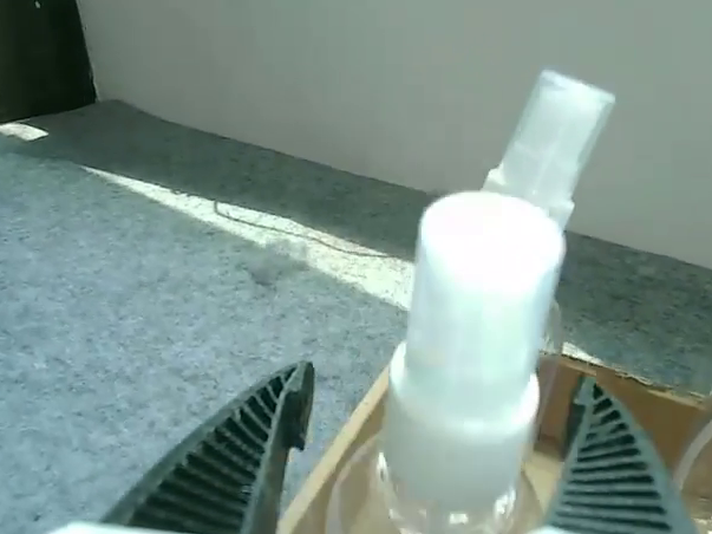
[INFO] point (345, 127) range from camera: 45.7 centimeters
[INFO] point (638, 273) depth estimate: 33.6 centimeters
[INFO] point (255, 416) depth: 10.4 centimeters
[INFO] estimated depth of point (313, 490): 15.2 centimeters
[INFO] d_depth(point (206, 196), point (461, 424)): 33.2 centimeters
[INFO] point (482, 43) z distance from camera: 36.6 centimeters
